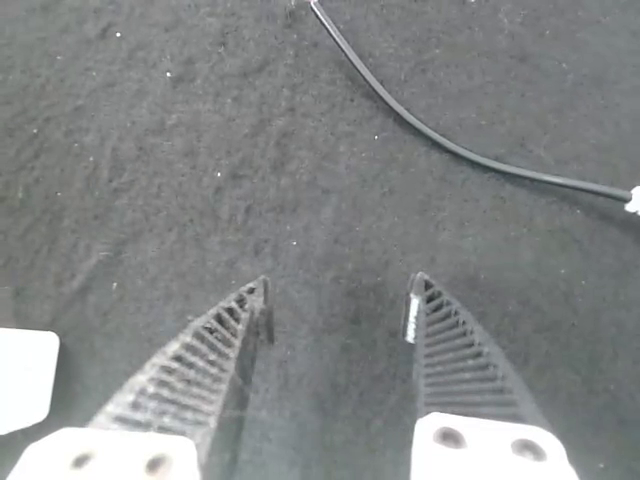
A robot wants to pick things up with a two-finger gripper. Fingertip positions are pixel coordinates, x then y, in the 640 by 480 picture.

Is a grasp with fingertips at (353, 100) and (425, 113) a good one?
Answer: No

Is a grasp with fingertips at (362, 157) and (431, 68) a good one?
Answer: Yes

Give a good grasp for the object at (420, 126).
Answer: [[362, 131], [417, 84]]

